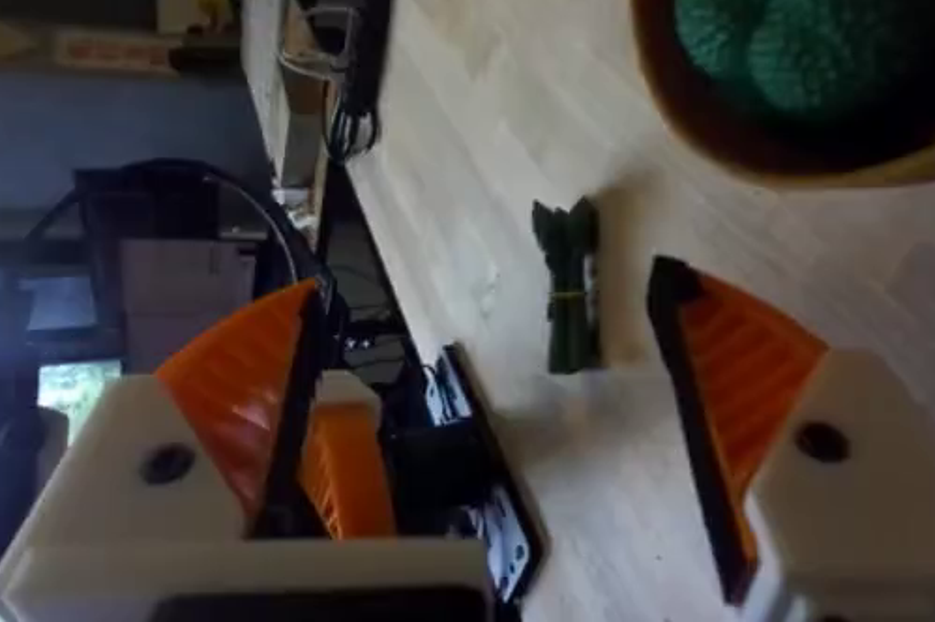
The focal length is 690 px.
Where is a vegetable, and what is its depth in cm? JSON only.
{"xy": [568, 285], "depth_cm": 40.2}
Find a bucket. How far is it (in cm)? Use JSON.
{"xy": [915, 163], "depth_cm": 13.0}
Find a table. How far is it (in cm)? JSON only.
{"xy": [484, 118], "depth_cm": 54.9}
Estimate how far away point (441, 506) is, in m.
0.523
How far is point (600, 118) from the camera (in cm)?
40.4
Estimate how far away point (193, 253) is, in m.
1.201
